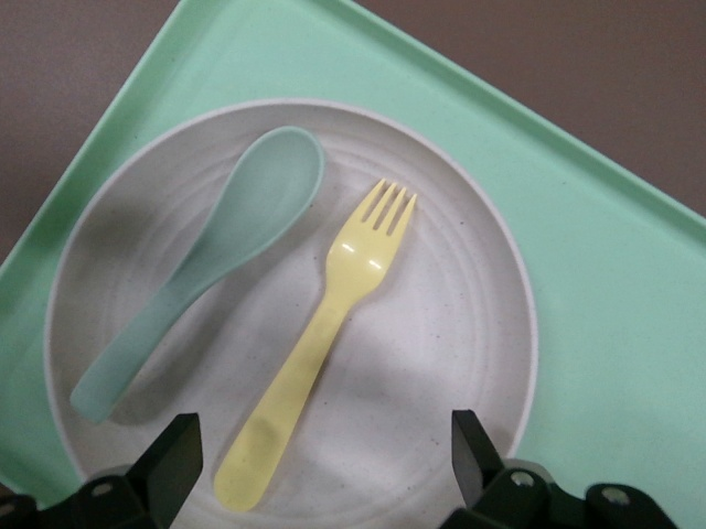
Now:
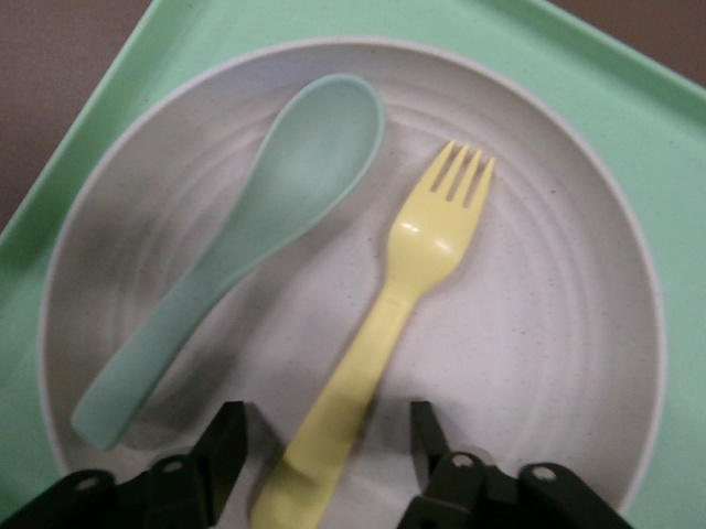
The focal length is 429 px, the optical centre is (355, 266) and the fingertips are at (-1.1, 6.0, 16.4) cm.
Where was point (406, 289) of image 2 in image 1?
[341, 300]
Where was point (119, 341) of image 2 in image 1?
[110, 336]
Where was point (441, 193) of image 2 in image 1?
[370, 223]
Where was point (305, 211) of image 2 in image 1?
[261, 235]
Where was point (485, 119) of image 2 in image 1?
[407, 163]
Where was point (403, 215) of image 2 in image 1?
[339, 240]
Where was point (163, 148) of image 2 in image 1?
[148, 182]
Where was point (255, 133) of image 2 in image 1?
[222, 170]
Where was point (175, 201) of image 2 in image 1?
[158, 223]
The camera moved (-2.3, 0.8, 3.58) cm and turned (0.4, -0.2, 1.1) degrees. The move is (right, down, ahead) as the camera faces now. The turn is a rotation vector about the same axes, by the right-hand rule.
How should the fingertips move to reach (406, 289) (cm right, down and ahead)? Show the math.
In image 1: (341, 300)
Lens distortion: small
With the camera's turn undone = (341, 300) rotated by (-0.4, 0.2, -1.1) degrees = (343, 303)
Shift in x = 343 - 406 = -63 px
Pixels from centre = 343 - 355 = -12 px
Depth = (focal length * move right - pixels from centre * move ahead) / shift = (429 * (-2.3) - (-12) * 3.58) / (-63) = (-986.7 - (-42.96)) / (-63) = -943.74 / (-63) = 15.0 cm
Right of the camera = (x - centre x) * depth / focal length = (406 - 355) * 15.0 / 429 = 1.8 cm
Down from the camera = (y - centre y) * depth / focal length = (289 - 266) * 15.0 / 429 = 0.8 cm
Offset = (right, down, depth) - fingertips = (1.8, 0.8, 15.0) - (-1.1, 6.0, 16.4) = (2.9, -5.2, -1.4) cm
Would closing now pinch that exact spot? no
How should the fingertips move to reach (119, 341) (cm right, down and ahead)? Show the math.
In image 1: (110, 336)
Lens distortion: small
With the camera's turn undone = (110, 336) rotated by (-0.4, 0.2, -1.1) degrees = (113, 344)
Shift in x = 113 - 119 = -6 px, too small to triangulate
Estimated depth: about 15.3 cm
Right of the camera = (x - centre x) * depth / focal length = (119 - 355) * 15.3 / 429 = -8.4 cm
Down from the camera = (y - centre y) * depth / focal length = (341 - 266) * 15.3 / 429 = 2.7 cm
Offset = (right, down, depth) - fingertips = (-8.4, 2.7, 15.3) - (-1.1, 6.0, 16.4) = (-7.3, -3.3, -1.1) cm
Would closing now pinch that exact spot? no
